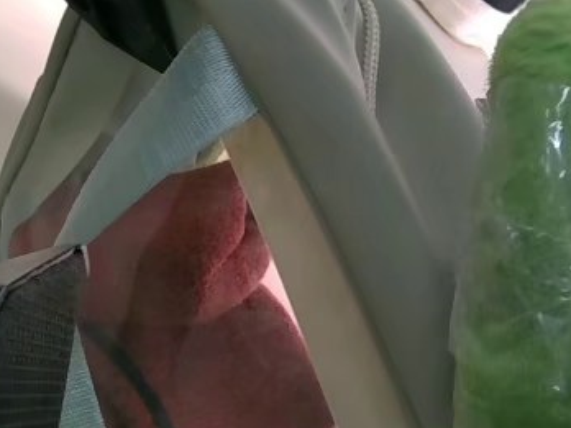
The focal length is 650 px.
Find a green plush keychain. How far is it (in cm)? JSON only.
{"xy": [548, 284], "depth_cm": 7.3}
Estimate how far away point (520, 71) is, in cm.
7.7
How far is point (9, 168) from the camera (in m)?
0.193
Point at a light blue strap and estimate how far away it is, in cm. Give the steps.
Pixel: (137, 143)
Endpoints: (72, 206), (234, 66)
Size in the image = √((234 − 72)² + (206 − 66)²) = 214 px
Real size ≈ 4.2 cm
Depth = focal length × real size ÷ size in the image = 650 × 4.2 ÷ 214 = 12.8 cm
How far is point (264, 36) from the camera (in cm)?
11.4
